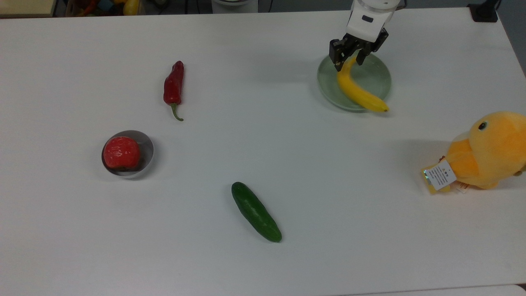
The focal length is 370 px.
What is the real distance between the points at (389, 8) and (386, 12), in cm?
0.8
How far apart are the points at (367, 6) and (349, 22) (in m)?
0.05
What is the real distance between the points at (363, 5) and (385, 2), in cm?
4.1
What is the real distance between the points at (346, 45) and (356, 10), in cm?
11.7
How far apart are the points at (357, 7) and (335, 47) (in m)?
0.12
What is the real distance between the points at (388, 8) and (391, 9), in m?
0.01
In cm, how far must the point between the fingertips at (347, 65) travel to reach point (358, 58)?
3.0
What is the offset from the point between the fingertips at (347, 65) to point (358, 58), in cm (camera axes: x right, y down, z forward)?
2.7, -1.6, -0.1
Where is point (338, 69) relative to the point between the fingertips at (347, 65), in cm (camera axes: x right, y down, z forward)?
-2.8, 1.5, -2.1
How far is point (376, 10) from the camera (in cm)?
71.6
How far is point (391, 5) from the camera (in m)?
0.71
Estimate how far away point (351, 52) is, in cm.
85.1
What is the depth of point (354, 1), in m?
0.73
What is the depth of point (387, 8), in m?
0.71
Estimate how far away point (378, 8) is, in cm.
71.1
